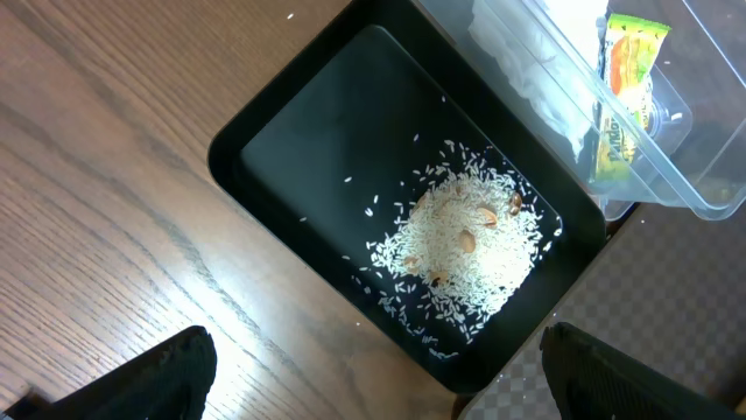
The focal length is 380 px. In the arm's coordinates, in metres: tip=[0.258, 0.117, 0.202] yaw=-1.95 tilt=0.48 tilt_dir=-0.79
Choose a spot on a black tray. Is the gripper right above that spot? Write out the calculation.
Black tray: at (315, 128)
Going straight down, the gripper lands at: (319, 249)
Offset right in the picture ≈ -0.005 m
Offset up in the picture ≈ 0.095 m
Picture right, in the arm's axes = (cos(yaw), sin(yaw)) = (cos(-1.95), sin(-1.95)) = (-0.370, -0.929)
Picture up, in the arm's axes = (-sin(yaw), cos(yaw)) = (0.929, -0.370)
Move = offset right × picture right + offset up × picture up = -0.005 × (-0.370, -0.929) + 0.095 × (0.929, -0.370) = (0.090, -0.031) m
Goal = tip + move = (0.258, 0.117) + (0.090, -0.031) = (0.348, 0.086) m
Length of the move = √(0.090² + (-0.031)²) = 0.095 m
Lined up (within 0.02 m)? 0.095 ≥ 0.02, so no
